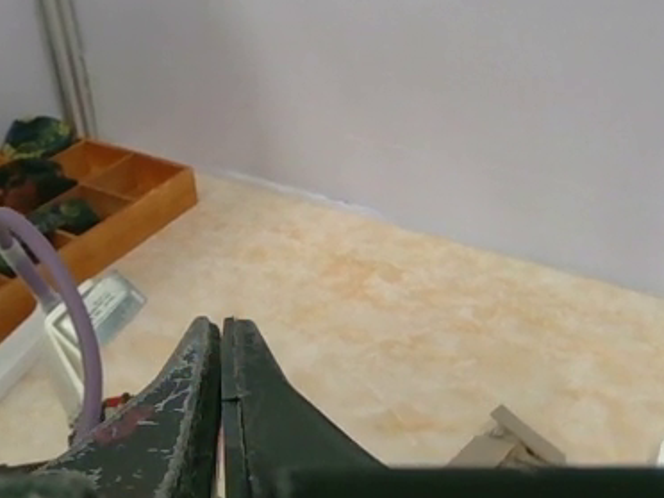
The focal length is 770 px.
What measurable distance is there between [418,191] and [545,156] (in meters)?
0.139

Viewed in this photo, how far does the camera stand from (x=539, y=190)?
732mm

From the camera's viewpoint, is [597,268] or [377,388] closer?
[377,388]

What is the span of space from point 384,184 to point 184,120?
0.904ft

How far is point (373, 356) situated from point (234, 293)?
0.518 feet

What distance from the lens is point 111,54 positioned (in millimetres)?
942

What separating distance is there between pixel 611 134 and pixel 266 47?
0.354 meters

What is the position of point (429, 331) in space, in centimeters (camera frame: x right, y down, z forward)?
(8.2, 7.0, 68.2)

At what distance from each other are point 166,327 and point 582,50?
42.8 cm

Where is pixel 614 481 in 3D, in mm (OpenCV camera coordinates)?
(13, 10, 36)

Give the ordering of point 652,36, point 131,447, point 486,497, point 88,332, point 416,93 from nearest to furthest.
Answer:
point 486,497 → point 131,447 → point 88,332 → point 652,36 → point 416,93

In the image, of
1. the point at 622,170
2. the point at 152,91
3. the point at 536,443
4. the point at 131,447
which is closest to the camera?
the point at 131,447

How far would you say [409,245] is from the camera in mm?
799

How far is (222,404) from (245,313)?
0.616 m

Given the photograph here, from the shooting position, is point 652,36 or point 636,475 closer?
point 636,475

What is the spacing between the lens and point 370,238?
2.658 feet

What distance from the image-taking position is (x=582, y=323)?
2.254 ft

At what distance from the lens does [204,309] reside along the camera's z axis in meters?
0.716

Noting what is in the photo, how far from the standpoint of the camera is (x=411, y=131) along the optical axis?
2.537 feet

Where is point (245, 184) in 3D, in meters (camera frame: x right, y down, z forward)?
(-0.106, -0.077, 0.922)

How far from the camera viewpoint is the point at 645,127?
657 mm

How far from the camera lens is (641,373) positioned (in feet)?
2.075

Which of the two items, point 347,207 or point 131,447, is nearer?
point 131,447
